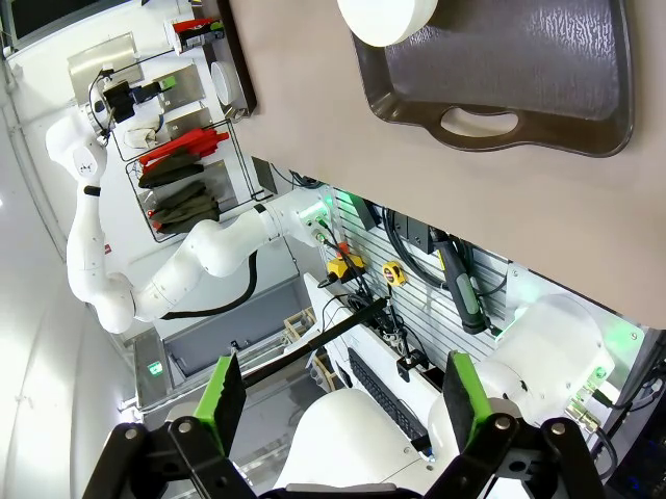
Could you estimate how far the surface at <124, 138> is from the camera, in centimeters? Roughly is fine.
316 centimeters, roughly.
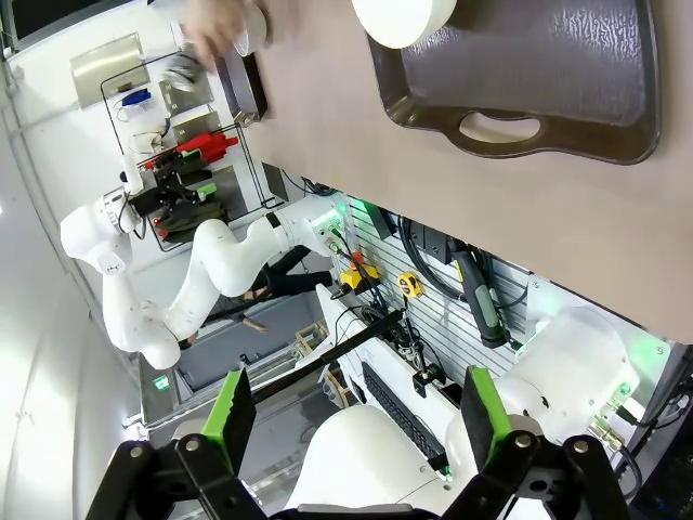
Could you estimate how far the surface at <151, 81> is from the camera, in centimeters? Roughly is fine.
289 centimeters, roughly.
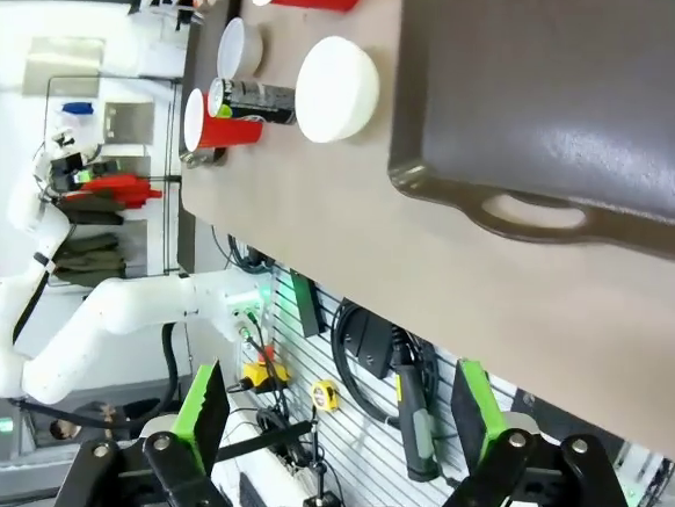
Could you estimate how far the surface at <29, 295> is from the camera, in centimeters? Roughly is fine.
80 centimeters, roughly.
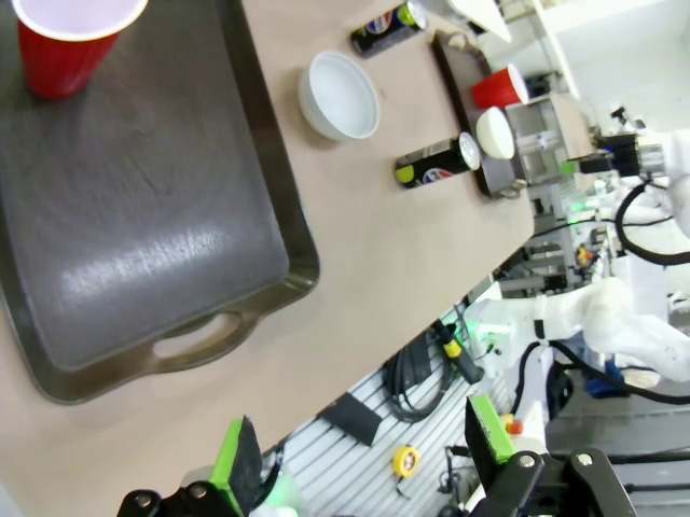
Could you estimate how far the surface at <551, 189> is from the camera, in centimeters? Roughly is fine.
218 centimeters, roughly.
